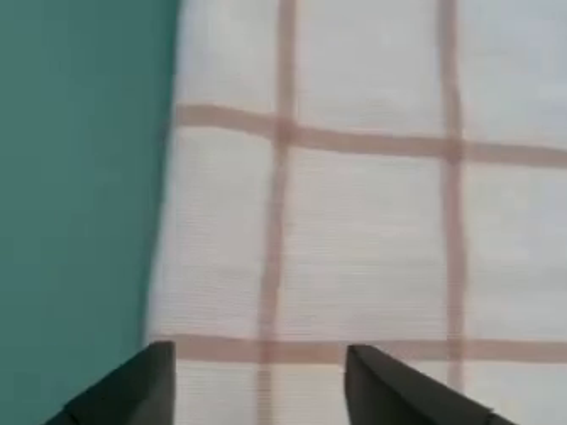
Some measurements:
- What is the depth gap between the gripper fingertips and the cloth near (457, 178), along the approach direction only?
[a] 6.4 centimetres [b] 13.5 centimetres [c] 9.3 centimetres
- [c] 9.3 centimetres
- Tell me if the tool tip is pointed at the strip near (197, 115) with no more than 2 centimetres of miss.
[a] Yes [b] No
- [b] No
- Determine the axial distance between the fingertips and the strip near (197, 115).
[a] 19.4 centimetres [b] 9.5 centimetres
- [b] 9.5 centimetres
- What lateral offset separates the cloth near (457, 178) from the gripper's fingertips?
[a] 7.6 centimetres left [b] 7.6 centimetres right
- [b] 7.6 centimetres right
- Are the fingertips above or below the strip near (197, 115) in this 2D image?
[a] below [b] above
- [a] below
